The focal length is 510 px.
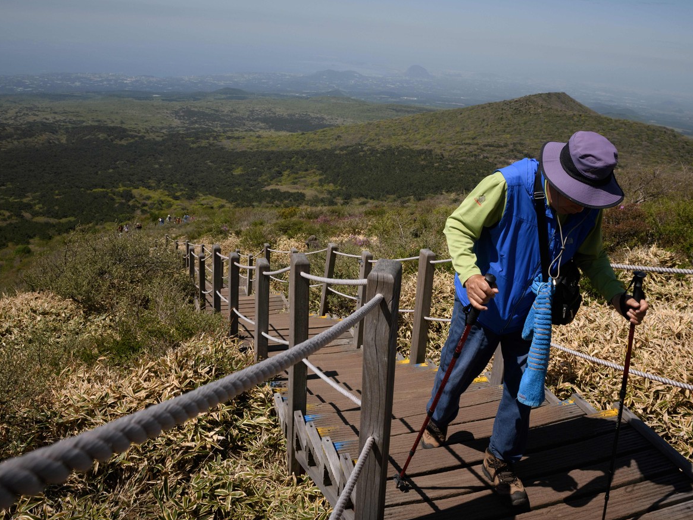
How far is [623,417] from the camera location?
3.36 meters

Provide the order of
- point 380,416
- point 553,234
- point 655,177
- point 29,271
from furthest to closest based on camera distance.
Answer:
point 655,177, point 29,271, point 553,234, point 380,416

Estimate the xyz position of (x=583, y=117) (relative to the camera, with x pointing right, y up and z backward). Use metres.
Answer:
(24.27, 14.64, -51.02)

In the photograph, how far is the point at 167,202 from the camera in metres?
53.8

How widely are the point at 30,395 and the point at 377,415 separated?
325 centimetres

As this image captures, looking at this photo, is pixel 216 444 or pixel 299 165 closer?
pixel 216 444

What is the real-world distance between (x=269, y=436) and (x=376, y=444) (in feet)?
7.38

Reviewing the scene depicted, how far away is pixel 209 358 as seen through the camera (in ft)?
15.2

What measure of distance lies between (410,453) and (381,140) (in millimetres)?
68444

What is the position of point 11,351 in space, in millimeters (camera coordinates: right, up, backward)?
(-3353, -915, -5353)

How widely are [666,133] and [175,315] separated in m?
51.1

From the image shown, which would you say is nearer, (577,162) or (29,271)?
(577,162)

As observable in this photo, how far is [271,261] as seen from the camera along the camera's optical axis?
13599 millimetres

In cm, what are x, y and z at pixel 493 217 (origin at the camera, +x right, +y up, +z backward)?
(70, 20, -240)

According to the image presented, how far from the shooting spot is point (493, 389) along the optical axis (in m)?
3.75

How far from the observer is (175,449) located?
380cm

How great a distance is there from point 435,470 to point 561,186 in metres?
1.67

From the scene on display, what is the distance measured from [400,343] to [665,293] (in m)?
3.31

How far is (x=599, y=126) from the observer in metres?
46.2

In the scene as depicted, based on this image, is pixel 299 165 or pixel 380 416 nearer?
pixel 380 416

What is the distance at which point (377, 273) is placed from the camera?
180 cm

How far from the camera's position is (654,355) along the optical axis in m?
4.36

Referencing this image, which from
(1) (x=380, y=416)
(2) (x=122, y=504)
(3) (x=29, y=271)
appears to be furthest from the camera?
(3) (x=29, y=271)
